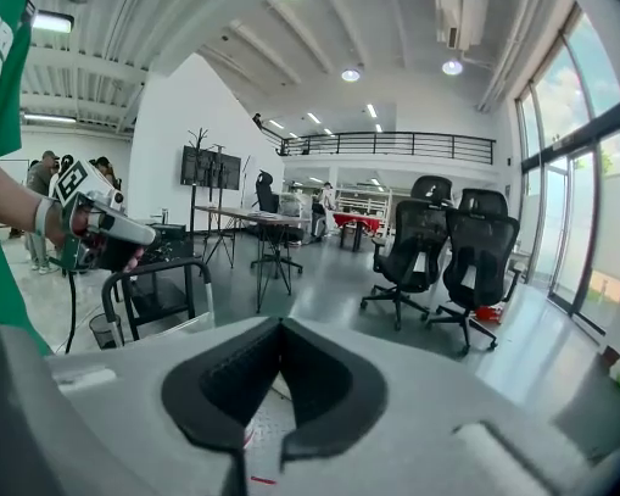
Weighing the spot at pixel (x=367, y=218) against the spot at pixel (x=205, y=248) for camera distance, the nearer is the spot at pixel (x=205, y=248).
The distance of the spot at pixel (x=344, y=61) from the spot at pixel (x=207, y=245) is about 6.76 meters.
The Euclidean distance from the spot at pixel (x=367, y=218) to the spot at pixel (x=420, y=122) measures 4.40 meters.
